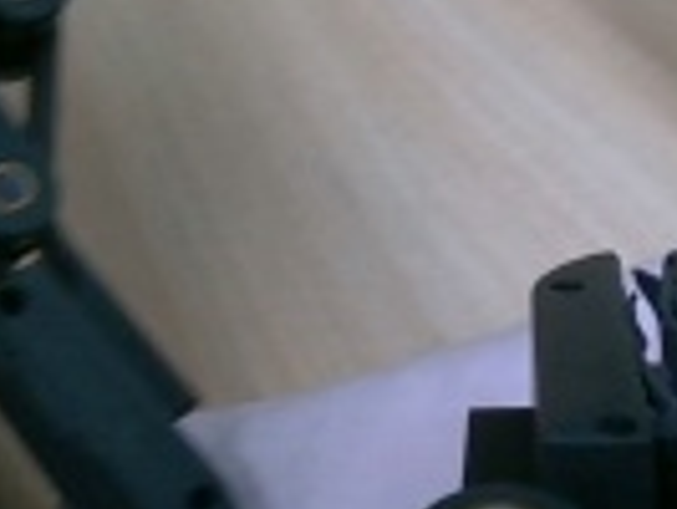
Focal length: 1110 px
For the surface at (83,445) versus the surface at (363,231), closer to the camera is the surface at (83,445).
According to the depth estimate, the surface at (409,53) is 20.1 centimetres from the camera.
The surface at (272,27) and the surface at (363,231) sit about 5.0 centimetres from each other.
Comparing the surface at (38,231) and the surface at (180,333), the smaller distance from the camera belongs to the surface at (38,231).
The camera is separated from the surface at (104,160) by 19.0 centimetres.
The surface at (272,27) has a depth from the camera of 20.7 centimetres.
